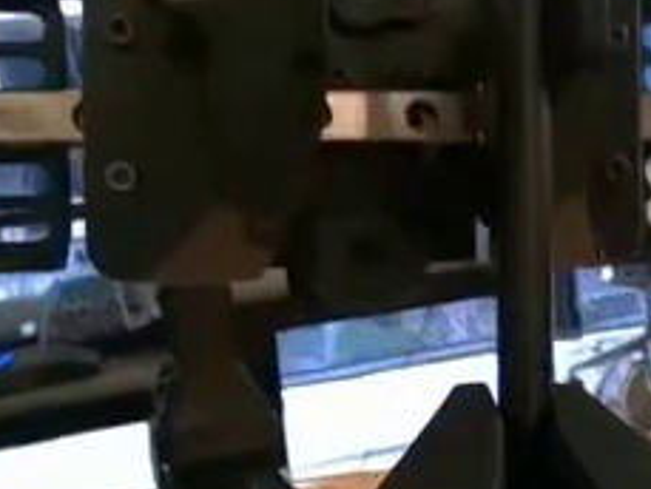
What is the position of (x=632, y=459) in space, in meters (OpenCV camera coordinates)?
(0.028, 0.019, 0.080)

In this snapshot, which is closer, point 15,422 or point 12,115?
point 12,115

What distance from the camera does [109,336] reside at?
1142mm

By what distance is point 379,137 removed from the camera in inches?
6.87

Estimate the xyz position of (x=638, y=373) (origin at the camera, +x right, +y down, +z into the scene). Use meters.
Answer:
(0.906, 0.374, 2.556)

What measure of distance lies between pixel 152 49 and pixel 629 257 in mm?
92

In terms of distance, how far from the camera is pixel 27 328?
1274 millimetres

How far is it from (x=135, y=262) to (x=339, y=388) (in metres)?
3.37

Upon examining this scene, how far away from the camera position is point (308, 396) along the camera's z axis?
3415 mm

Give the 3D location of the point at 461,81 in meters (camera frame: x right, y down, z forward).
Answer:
(0.028, -0.032, 0.181)

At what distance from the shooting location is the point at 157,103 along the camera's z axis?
0.513ft

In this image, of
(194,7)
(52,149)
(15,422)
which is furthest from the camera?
(15,422)

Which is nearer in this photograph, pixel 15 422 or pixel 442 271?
pixel 442 271

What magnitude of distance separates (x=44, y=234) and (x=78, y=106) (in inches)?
1.02

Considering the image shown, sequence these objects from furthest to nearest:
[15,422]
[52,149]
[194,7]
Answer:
1. [15,422]
2. [52,149]
3. [194,7]

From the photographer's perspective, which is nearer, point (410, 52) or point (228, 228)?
point (228, 228)

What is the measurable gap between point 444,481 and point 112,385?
3.301 ft

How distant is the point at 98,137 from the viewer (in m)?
0.16

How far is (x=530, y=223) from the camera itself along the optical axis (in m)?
0.10

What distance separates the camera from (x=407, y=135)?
0.17 metres

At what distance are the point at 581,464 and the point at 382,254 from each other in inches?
4.01

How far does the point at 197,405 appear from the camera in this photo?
25.04 inches

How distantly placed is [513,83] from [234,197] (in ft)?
0.21
